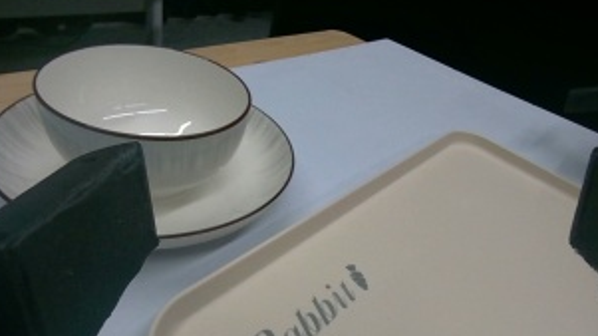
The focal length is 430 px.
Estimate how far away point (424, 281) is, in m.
0.266
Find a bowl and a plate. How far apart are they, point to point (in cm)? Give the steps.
Bowl: at (122, 92), depth ≈ 28.2 cm
Plate: at (199, 217), depth ≈ 25.9 cm
Offset in the image plane ≈ 9.9 cm
Depth offset = 28.2 - 25.9 = 2.3 cm
Straight-line distance = sqrt(offset in the image plane^2 + depth offset^2) = sqrt(9.9^2 + 2.3^2) = 10.2 cm
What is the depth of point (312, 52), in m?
0.621
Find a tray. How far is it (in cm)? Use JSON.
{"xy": [420, 305], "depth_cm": 24.9}
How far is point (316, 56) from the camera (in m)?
0.564
